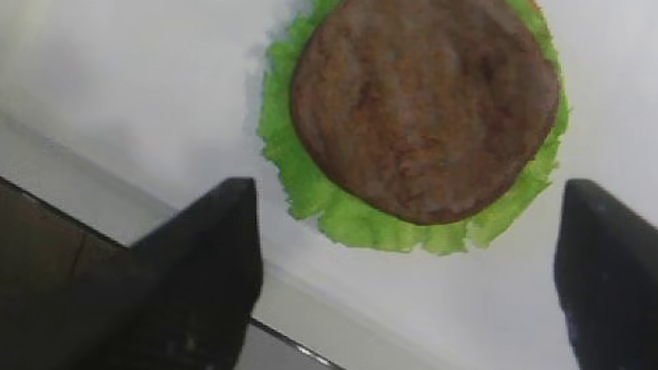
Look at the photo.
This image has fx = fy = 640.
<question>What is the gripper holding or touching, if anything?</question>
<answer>Nothing</answer>
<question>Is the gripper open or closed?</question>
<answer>It is open</answer>
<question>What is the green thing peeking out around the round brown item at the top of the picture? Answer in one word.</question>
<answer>Lettuce</answer>
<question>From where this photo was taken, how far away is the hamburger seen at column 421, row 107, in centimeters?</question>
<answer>Around 23.1 cm.</answer>
